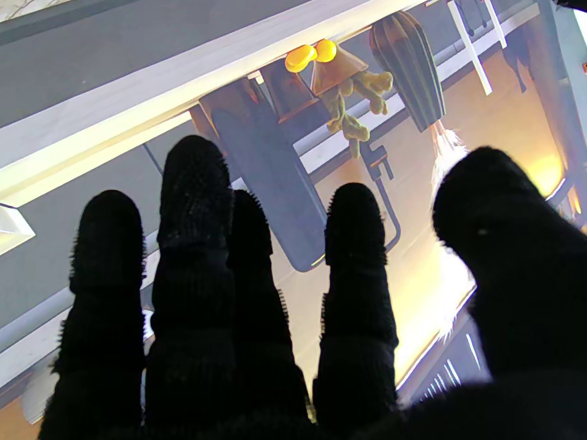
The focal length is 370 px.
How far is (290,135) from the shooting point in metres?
0.481

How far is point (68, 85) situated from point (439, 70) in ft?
1.913

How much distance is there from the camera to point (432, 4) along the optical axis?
65.5 centimetres

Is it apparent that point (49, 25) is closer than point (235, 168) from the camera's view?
Yes

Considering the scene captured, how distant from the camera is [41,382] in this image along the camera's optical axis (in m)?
0.320

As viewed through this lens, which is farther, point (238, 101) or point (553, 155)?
point (553, 155)

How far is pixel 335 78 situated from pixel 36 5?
364mm

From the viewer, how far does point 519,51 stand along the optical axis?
812mm

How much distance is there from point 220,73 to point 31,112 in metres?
0.206

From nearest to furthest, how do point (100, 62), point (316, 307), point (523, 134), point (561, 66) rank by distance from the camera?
point (100, 62) → point (316, 307) → point (523, 134) → point (561, 66)

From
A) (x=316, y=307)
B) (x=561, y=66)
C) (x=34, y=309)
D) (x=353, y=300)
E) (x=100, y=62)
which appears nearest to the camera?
(x=353, y=300)

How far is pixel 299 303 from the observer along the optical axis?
49.0 centimetres

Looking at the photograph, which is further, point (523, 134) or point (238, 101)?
point (523, 134)

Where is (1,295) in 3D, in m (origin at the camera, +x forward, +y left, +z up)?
(0.303, 0.267, -0.069)

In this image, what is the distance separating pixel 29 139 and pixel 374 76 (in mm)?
467

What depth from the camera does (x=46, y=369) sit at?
0.323 m

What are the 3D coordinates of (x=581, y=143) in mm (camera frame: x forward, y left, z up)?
(975, -698, 188)

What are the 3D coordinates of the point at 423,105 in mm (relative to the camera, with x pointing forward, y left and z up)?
(636, -212, 189)

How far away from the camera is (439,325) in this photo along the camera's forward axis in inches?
26.34

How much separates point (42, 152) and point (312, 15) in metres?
0.386

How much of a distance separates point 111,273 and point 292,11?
49.5cm

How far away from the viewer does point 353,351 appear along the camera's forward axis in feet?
0.380

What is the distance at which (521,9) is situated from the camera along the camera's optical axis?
0.818 m
